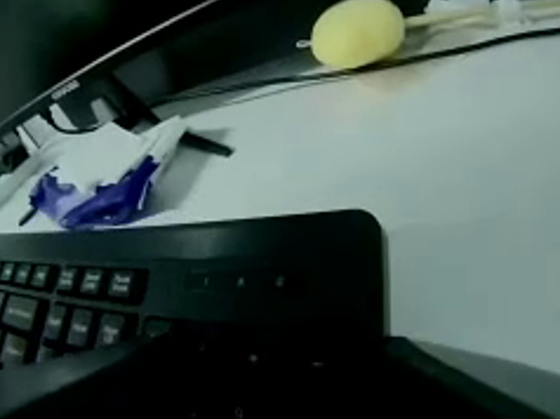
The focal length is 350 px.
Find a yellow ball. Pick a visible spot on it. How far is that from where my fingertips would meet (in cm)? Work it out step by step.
Where the fingertips would meet: pixel (260, 335), depth ~ 10.7 cm
Yellow ball: pixel (358, 31), depth ~ 29.9 cm
Ahead = object depth - fingertip depth = 29.9 - 10.7 = 19.2 cm
Right of the fingertips ~ 7.5 cm
Down from the fingertips ~ -17.4 cm
Straight-line distance = sqrt(ahead**2 + right**2 + down**2) = sqrt(19.2**2 + 7.5**2 + (-17.4)**2) = 27.0 cm
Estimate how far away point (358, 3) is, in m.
0.30
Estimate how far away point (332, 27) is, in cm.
31.1
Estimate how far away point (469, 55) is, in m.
0.28
